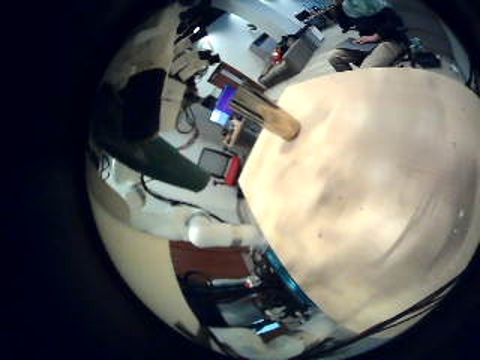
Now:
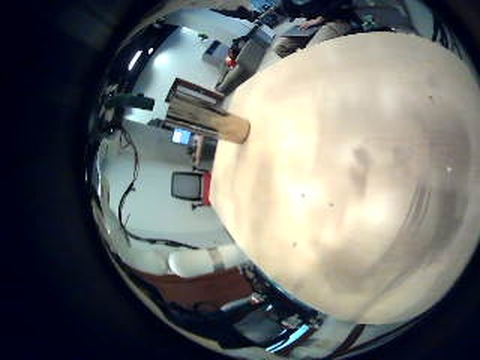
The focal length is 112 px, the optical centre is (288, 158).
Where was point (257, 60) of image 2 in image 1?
[303, 60]
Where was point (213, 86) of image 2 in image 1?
[257, 77]
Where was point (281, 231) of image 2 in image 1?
[308, 221]
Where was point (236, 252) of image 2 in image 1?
[254, 233]
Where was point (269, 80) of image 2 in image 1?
[322, 90]
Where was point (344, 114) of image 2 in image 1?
[383, 141]
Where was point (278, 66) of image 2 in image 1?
[332, 79]
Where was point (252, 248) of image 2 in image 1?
[274, 231]
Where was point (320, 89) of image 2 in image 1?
[368, 114]
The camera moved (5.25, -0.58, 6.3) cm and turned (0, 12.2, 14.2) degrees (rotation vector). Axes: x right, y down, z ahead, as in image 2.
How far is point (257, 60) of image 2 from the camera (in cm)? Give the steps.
In image 1: (303, 60)
Lens distortion: too large to triangulate
Depth ≈ 202.6 cm
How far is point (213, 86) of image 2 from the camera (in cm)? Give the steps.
In image 1: (257, 77)
Lens distortion: too large to triangulate
Depth ≈ 278.8 cm
